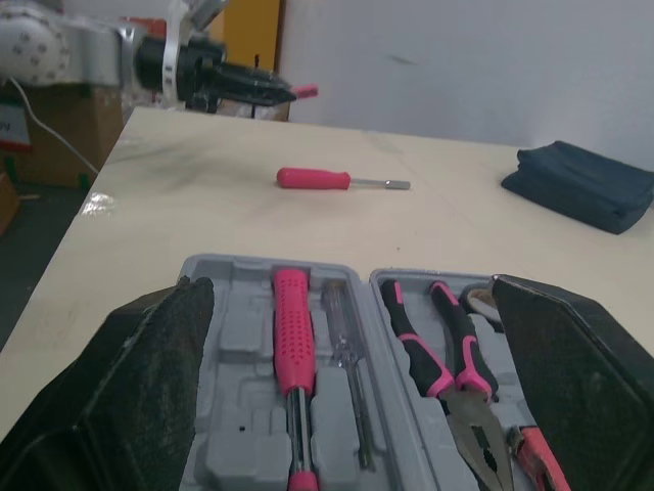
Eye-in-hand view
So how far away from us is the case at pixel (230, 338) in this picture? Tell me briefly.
221 millimetres.
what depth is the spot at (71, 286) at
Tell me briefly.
Close to 256 millimetres.
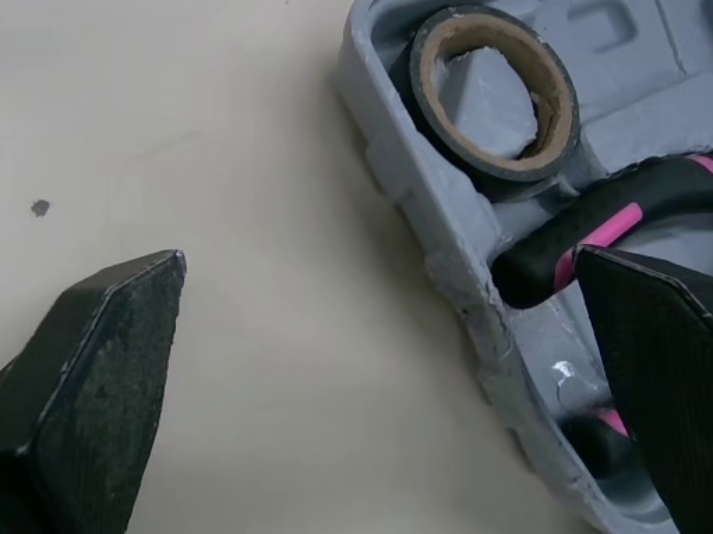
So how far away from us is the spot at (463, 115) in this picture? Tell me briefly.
110 millimetres.
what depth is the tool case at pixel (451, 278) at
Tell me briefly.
Close to 107 millimetres.
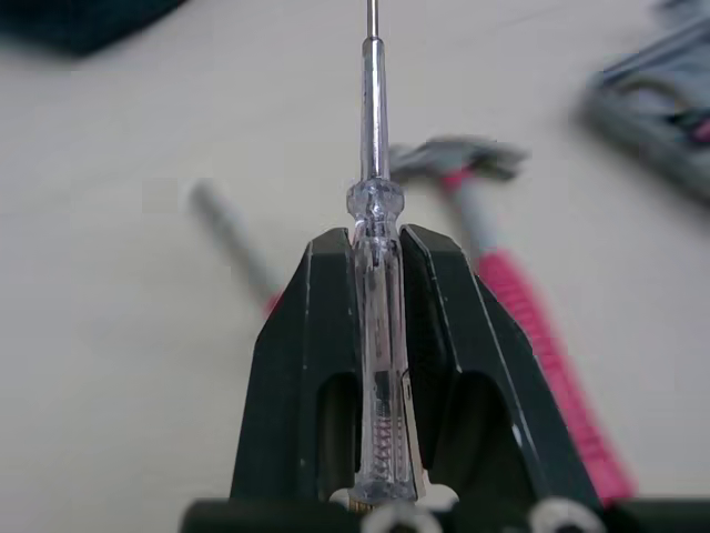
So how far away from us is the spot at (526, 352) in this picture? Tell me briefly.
62 millimetres.
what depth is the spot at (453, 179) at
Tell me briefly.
Close to 235 millimetres.
